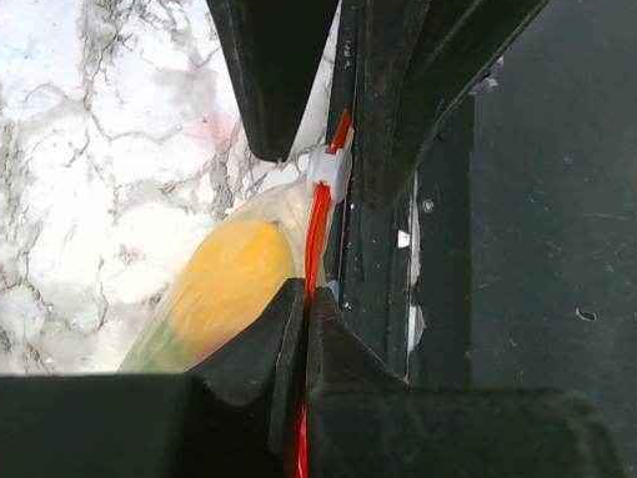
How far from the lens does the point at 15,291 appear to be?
1.097 feet

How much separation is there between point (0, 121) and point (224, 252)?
0.23 m

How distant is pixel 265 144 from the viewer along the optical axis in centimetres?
13.7

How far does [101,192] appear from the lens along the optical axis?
14.57 inches

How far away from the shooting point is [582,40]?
0.59 meters

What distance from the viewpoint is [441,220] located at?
18.00 inches

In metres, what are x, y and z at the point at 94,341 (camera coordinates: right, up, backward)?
(-0.156, -0.071, -0.342)

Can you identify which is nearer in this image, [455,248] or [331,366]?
[331,366]

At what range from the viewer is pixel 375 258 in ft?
1.41

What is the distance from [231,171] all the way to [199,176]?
2.7cm

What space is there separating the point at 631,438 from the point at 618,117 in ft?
1.19

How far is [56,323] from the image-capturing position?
337mm

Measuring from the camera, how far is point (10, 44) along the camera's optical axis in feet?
1.24

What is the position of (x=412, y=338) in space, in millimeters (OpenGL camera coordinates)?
(80, -85, -416)

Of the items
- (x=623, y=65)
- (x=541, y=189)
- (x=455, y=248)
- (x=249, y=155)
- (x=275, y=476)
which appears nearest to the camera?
(x=275, y=476)

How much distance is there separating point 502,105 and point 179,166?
34.6 cm

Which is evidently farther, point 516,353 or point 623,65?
point 623,65

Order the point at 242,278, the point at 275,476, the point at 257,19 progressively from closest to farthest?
the point at 275,476 < the point at 257,19 < the point at 242,278

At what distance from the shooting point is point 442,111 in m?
0.12

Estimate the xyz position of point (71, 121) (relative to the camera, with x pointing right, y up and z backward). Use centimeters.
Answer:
(-19.0, 9.0, -37.7)

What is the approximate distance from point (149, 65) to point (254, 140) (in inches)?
12.72

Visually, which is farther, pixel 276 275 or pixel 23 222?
pixel 23 222

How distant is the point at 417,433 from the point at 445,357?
413 mm
